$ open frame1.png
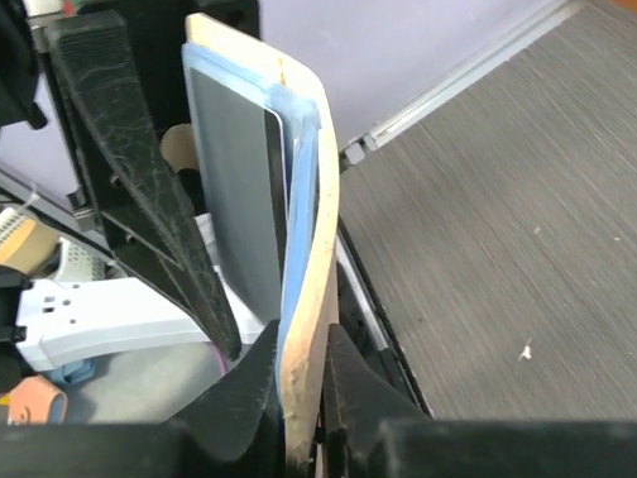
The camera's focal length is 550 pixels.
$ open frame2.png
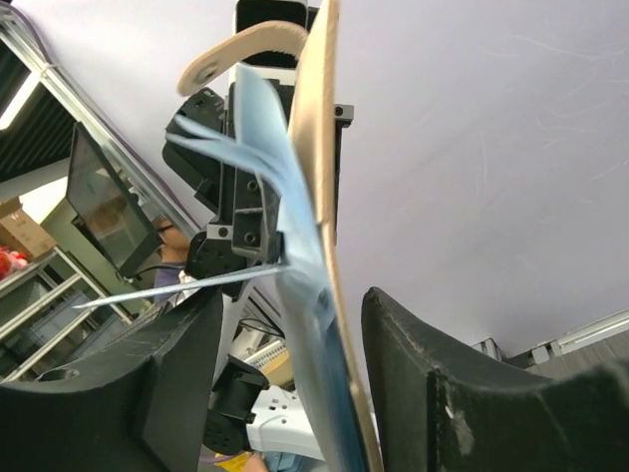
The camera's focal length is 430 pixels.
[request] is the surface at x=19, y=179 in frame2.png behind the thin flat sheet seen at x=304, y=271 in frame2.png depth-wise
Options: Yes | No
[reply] Yes
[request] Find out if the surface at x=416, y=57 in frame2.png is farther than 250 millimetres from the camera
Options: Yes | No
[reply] Yes
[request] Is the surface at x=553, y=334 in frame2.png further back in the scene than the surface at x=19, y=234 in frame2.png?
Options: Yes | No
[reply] No
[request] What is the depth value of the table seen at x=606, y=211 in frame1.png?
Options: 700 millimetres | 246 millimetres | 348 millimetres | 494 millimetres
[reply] 494 millimetres
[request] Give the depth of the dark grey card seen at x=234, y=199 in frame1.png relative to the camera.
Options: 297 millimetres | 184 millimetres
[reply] 184 millimetres
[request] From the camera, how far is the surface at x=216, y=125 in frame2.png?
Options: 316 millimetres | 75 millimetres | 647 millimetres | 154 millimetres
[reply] 316 millimetres
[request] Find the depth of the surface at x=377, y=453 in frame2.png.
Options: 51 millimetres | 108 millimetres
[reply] 108 millimetres
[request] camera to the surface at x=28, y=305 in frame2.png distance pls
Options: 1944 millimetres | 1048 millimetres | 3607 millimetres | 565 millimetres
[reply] 3607 millimetres
